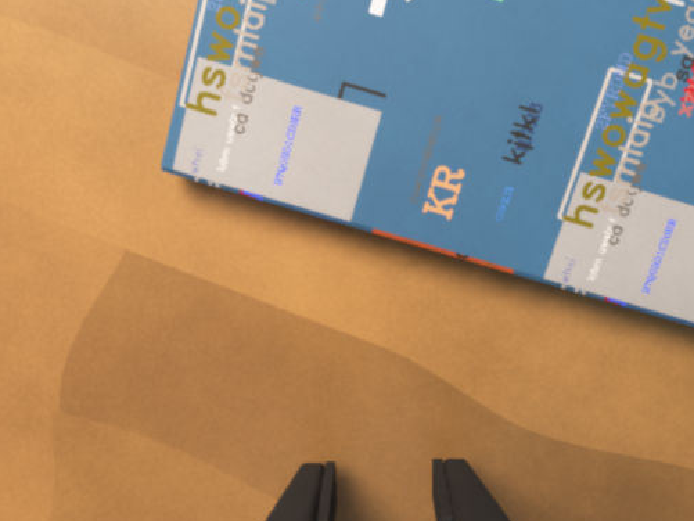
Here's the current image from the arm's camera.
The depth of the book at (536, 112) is 135mm.
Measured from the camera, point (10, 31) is 148mm away.
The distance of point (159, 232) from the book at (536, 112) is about 78mm.
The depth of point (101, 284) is 158mm.
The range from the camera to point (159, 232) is 155mm.
